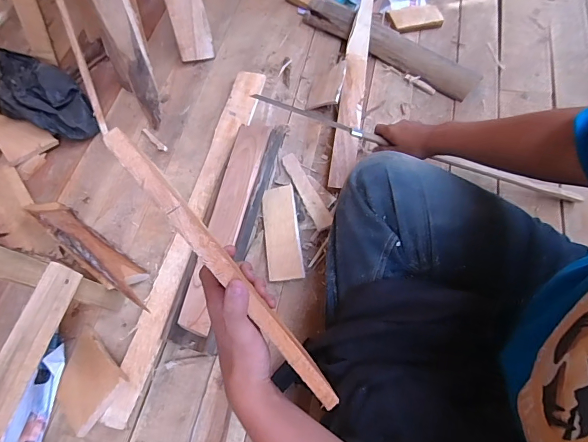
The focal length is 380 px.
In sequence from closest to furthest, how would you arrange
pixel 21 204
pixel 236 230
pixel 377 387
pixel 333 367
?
pixel 377 387
pixel 333 367
pixel 236 230
pixel 21 204

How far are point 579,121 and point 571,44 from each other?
675 mm

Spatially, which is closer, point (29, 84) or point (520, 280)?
point (520, 280)

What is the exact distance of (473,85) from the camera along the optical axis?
2.683ft

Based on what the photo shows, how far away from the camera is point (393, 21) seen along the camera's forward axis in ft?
3.016

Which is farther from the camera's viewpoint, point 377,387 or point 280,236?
point 280,236

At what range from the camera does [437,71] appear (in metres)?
0.835

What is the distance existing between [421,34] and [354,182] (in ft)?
1.923

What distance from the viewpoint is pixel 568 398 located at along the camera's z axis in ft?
0.925

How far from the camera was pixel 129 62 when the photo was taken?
29.56 inches

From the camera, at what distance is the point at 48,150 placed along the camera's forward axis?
781 mm

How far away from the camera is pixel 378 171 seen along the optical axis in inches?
20.49

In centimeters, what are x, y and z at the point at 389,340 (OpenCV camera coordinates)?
(11.0, 13.7, 43.9)

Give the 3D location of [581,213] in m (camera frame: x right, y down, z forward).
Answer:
(0.503, -0.012, 0.669)

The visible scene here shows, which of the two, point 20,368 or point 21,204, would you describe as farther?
point 21,204

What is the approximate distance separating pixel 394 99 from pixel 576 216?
1.343 feet

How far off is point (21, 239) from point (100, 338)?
245mm

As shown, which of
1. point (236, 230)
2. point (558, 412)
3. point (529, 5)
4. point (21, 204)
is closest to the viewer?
point (558, 412)

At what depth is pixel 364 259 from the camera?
1.683 ft

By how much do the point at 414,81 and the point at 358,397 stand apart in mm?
684

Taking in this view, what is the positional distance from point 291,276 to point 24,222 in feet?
1.634

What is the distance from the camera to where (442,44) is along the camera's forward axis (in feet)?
2.993

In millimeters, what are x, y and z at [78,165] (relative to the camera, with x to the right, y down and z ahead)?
(-443, -113, 786)
